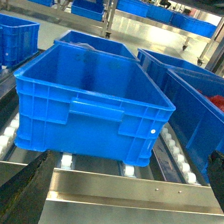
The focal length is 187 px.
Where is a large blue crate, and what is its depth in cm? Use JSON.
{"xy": [92, 99], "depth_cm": 34.8}
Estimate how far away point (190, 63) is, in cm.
112.5
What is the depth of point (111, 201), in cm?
41.0
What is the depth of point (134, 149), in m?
0.421
